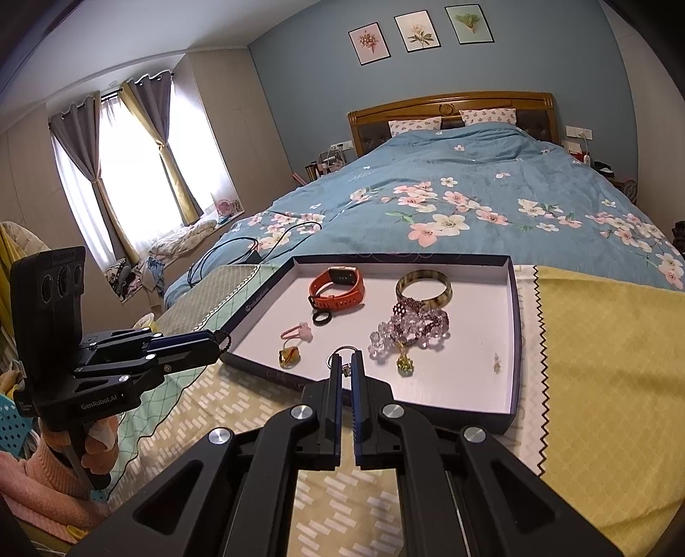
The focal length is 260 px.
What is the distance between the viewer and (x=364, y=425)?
0.074 metres

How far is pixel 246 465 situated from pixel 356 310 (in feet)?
0.776

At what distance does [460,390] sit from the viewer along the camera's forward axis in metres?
0.180

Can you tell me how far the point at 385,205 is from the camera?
65.9cm

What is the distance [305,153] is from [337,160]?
0.456 metres

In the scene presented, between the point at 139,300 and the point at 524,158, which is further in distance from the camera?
the point at 139,300

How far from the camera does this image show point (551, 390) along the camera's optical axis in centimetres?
14.7

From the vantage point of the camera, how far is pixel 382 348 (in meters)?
0.240

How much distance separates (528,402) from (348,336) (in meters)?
0.182

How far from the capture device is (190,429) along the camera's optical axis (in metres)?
0.212

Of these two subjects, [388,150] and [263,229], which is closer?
[263,229]

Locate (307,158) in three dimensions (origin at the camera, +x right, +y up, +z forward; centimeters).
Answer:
(-41.0, 153.3, 261.5)

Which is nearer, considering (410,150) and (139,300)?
(410,150)

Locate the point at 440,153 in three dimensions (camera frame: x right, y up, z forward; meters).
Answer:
(0.524, 0.779, 1.213)

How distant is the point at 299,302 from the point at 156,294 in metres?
2.015

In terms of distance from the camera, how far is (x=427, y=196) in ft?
2.297

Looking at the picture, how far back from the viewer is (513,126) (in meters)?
1.239
